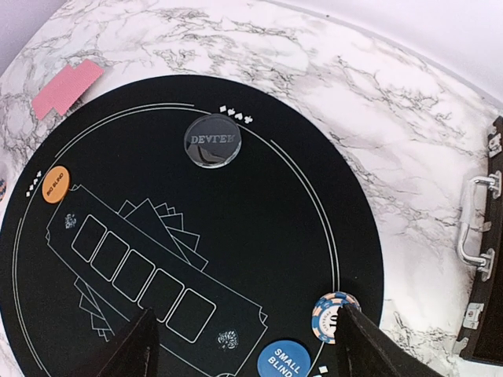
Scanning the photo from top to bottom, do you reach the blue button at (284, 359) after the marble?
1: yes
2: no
1
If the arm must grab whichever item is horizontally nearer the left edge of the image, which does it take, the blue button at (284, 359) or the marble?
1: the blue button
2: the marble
1
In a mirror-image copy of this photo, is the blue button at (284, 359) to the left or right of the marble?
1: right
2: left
1
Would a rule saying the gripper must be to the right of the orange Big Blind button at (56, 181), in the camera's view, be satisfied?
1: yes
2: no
1
